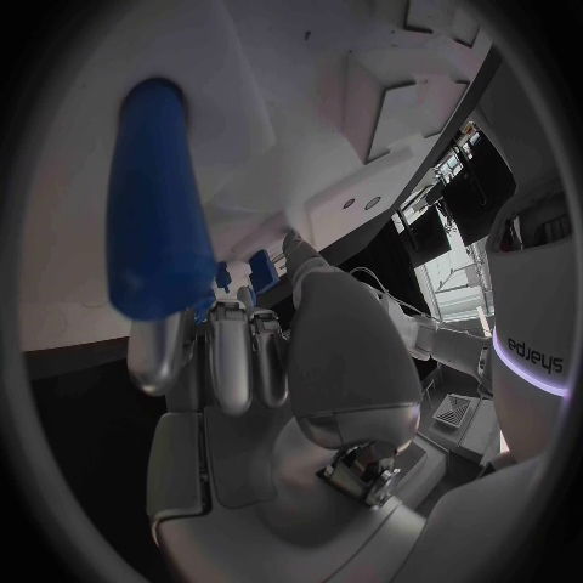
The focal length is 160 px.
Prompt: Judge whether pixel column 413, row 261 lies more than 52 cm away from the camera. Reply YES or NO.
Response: YES

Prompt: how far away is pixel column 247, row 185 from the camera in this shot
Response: Approximately 7.8 cm

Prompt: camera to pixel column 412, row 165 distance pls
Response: Approximately 12.6 cm

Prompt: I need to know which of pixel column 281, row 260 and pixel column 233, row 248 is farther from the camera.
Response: Pixel column 281, row 260

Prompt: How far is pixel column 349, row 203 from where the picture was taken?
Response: Approximately 14.2 cm

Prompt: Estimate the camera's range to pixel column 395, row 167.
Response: Approximately 11.3 cm

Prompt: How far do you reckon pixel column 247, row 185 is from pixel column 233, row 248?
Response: Approximately 5.7 cm

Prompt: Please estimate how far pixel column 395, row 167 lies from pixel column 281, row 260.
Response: Approximately 14.4 cm

